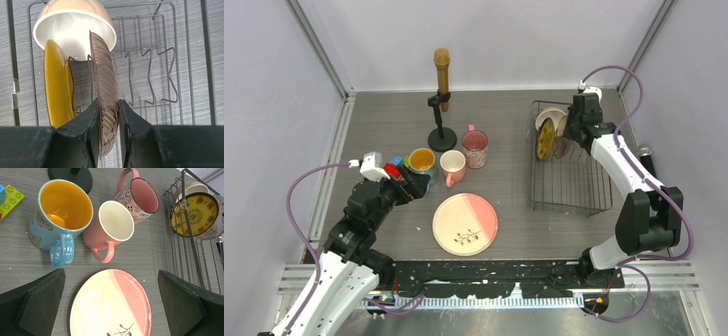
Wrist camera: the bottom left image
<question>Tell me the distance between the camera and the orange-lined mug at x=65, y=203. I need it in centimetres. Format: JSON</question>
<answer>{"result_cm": 29.5}</answer>
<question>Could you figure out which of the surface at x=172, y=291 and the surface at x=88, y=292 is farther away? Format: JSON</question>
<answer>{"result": "surface at x=88, y=292"}</answer>
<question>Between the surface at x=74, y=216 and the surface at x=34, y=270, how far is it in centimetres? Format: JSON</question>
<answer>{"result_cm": 12.6}</answer>
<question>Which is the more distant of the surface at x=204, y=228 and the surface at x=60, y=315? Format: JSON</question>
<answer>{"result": "surface at x=204, y=228"}</answer>
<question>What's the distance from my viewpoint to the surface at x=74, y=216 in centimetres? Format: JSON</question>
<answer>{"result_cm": 30.6}</answer>
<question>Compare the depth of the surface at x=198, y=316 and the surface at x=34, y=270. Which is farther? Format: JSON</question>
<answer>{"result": "surface at x=34, y=270"}</answer>
